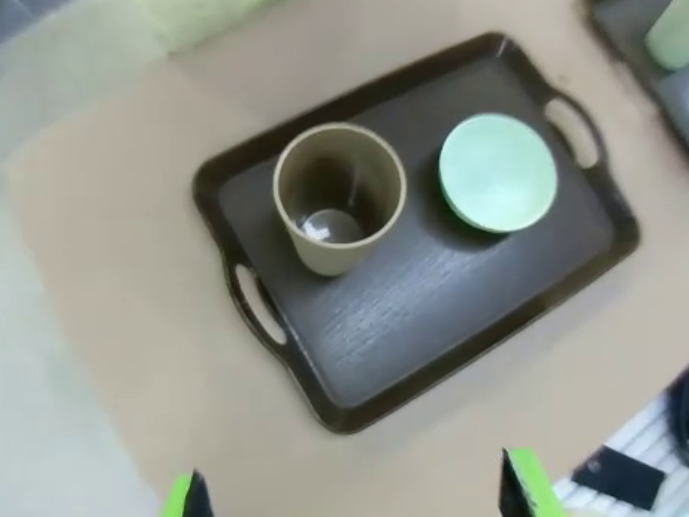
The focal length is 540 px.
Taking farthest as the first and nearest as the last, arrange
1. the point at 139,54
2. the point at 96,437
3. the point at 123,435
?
the point at 139,54 → the point at 96,437 → the point at 123,435

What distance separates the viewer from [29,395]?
4.064 feet

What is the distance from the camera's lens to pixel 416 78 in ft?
1.806

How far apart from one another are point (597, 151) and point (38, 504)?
1.480 meters

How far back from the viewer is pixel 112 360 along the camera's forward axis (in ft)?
1.563

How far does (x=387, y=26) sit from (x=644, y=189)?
0.352 meters

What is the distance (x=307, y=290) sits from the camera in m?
0.502

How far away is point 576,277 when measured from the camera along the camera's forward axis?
52.1 centimetres

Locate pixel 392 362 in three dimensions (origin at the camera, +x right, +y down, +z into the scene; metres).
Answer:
(0.045, 0.096, 0.494)

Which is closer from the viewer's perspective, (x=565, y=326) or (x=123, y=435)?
(x=123, y=435)

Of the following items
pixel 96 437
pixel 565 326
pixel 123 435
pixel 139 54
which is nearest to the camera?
pixel 123 435

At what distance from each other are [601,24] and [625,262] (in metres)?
0.304

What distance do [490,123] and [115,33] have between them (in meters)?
1.462

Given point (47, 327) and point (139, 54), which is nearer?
point (47, 327)

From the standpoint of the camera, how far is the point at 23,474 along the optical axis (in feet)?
3.901

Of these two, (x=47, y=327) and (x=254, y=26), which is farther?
(x=47, y=327)

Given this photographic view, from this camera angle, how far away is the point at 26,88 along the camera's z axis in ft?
4.771

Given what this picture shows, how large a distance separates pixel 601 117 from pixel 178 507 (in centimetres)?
62.2

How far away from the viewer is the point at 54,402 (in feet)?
4.075

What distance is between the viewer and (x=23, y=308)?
1290 mm

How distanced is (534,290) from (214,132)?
361mm

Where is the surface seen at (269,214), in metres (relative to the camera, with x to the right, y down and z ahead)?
(-0.071, -0.042, 0.515)

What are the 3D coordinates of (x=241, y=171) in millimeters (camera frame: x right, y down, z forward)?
(-101, -86, 521)
